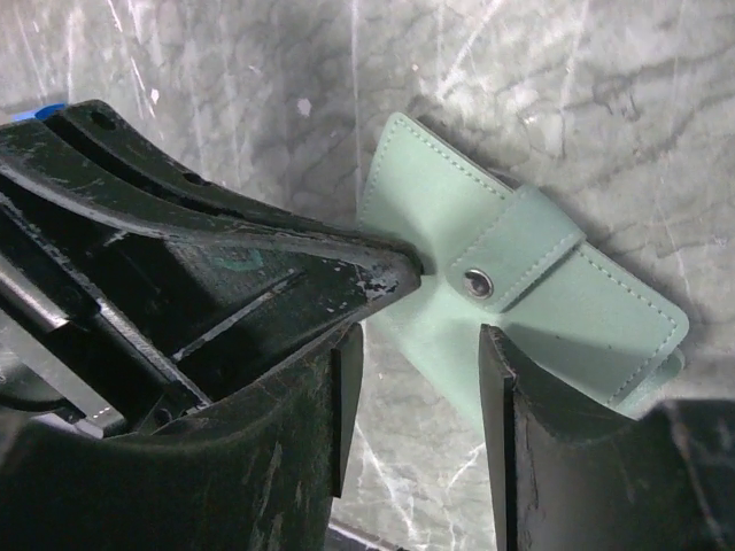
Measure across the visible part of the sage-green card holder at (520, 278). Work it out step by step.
True size ≈ 10.7 cm
Opposite edges: (366, 187), (628, 410)
Size in pixels = √((628 − 366)² + (410 − 187)²) = 344 px
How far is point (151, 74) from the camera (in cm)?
24.2
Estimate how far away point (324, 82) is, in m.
0.176
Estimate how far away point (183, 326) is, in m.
0.158
